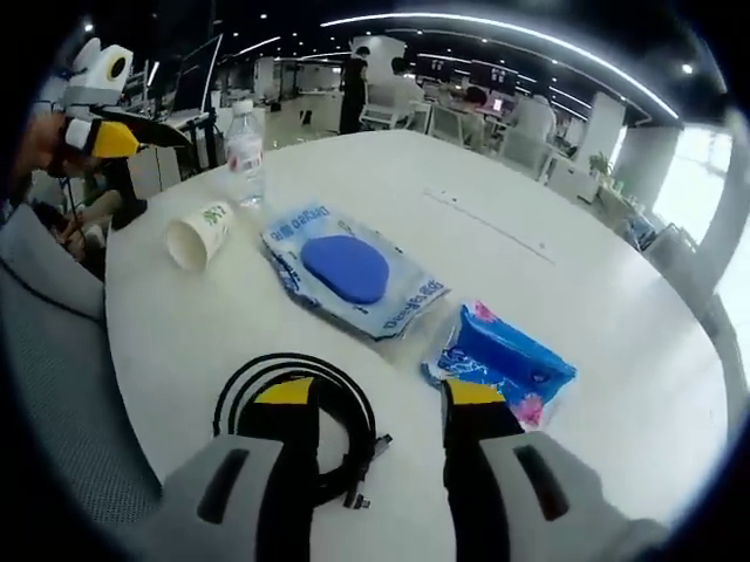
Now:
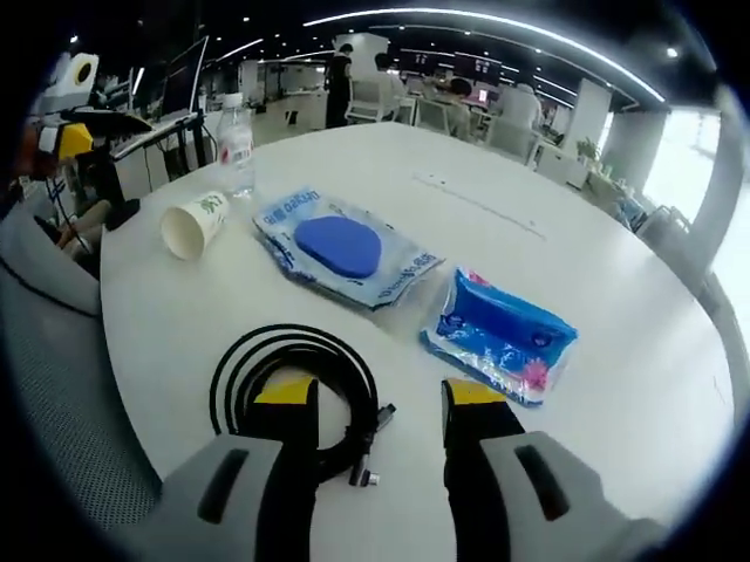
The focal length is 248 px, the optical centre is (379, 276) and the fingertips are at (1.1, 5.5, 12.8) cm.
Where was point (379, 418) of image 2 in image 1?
[375, 447]
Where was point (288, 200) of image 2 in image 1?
[297, 216]
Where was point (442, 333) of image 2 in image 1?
[443, 366]
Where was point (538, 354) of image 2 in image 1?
[535, 389]
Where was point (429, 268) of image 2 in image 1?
[435, 298]
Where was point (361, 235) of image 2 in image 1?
[369, 259]
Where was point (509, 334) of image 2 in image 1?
[508, 369]
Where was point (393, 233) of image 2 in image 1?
[401, 257]
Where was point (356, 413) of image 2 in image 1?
[354, 443]
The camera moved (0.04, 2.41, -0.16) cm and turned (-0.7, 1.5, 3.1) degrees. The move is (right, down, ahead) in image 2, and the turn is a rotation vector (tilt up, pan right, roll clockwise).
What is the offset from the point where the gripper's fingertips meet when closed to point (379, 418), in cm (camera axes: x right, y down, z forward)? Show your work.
Same point in image 1: (375, 447)
Lens distortion: too large to triangulate
Estimated depth ≈ 14.9 cm
Right of the camera ≈ 0.0 cm
Down from the camera ≈ 9.7 cm
From the fingertips = (right, down, depth) − fingertips = (0.0, 9.7, 14.9) − (1.1, 5.5, 12.8) = (-1.1, 4.2, 2.1) cm
Between the fingers? no
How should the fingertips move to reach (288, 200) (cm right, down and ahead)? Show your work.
Same point in image 1: (297, 216)
Lens distortion: too large to triangulate
Estimated depth ≈ 30.0 cm
Right of the camera ≈ -11.9 cm
Down from the camera ≈ -9.9 cm
From the fingertips = (right, down, depth) − fingertips = (-11.9, -9.9, 30.0) − (1.1, 5.5, 12.8) = (-13.0, -15.4, 17.2) cm
Between the fingers? no
